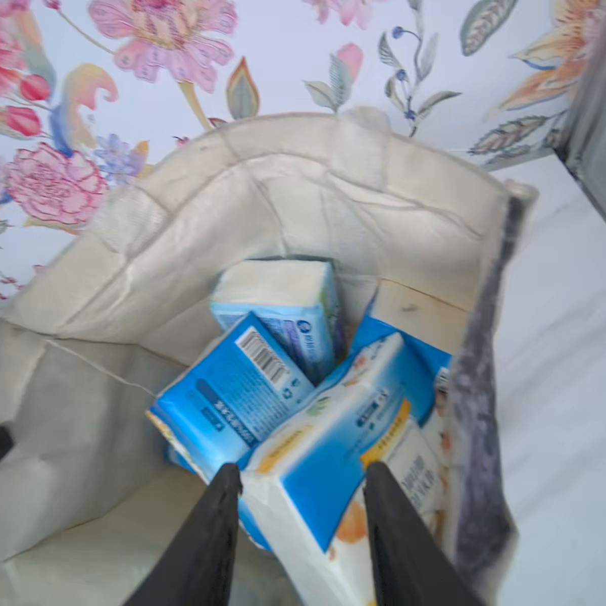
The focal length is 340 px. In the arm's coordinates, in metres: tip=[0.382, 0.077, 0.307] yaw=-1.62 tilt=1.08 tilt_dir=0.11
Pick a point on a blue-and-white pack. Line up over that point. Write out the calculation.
Blue-and-white pack: at (330, 435)
Where the gripper would land: (353, 507)
Offset right in the picture ≈ -0.010 m
Offset up in the picture ≈ 0.032 m
Picture right, in the arm's axes = (cos(yaw), sin(yaw)) = (cos(-1.62), sin(-1.62)) = (-0.049, -0.999)
Picture up, in the arm's axes = (-sin(yaw), cos(yaw)) = (0.999, -0.049)
Move = offset right · picture right + offset up · picture up = -0.010 · (-0.049, -0.999) + 0.032 · (0.999, -0.049) = (0.032, 0.008) m
Goal = tip + move = (0.382, 0.077) + (0.032, 0.008) = (0.414, 0.085) m
Distance to move = √(0.032² + 0.008²) = 0.033 m
Lined up before moving (within 0.02 m)? 0.033 ≥ 0.02, so no
